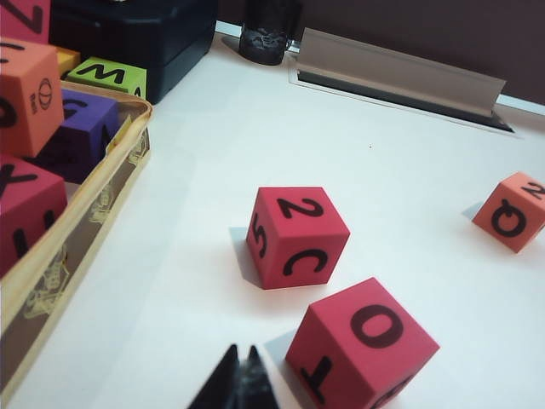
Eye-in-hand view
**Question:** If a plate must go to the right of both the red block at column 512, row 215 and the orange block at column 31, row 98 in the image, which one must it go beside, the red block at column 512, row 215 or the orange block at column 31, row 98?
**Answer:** the red block

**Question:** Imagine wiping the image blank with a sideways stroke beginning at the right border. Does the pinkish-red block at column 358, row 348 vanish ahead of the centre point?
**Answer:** yes

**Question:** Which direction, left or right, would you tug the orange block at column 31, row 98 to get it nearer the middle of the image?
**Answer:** right

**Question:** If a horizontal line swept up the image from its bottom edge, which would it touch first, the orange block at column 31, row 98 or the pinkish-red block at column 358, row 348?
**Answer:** the pinkish-red block

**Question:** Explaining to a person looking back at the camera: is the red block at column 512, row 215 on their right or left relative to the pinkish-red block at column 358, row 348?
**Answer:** left

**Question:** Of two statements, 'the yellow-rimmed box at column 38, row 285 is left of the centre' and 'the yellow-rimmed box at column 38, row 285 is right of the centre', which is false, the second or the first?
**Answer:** the second

